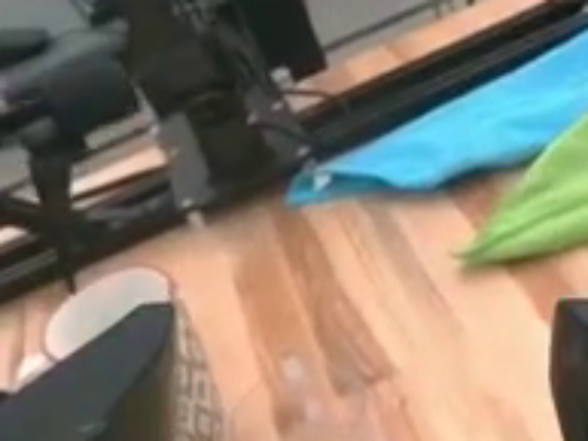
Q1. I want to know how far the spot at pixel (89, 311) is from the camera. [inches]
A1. The camera is 23.7 in from the spot at pixel (89, 311).

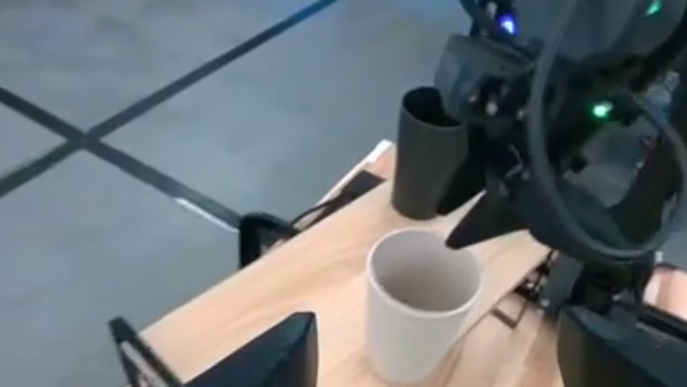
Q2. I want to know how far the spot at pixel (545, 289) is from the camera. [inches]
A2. The camera is 29.5 in from the spot at pixel (545, 289).

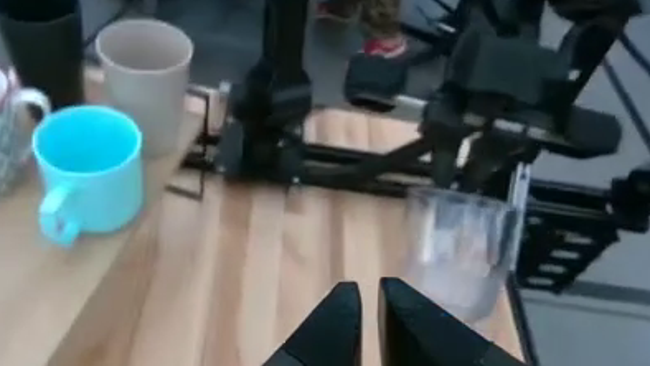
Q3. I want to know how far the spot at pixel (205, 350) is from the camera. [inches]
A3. The camera is 23.4 in from the spot at pixel (205, 350).

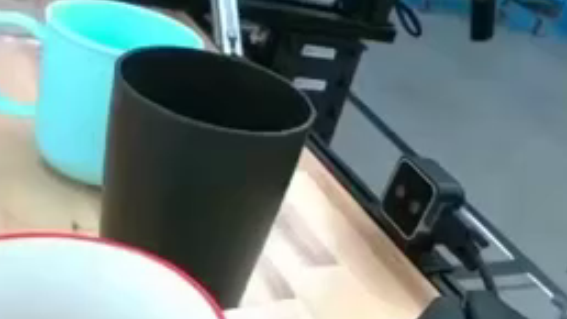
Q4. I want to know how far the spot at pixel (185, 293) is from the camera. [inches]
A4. The camera is 8.1 in from the spot at pixel (185, 293).

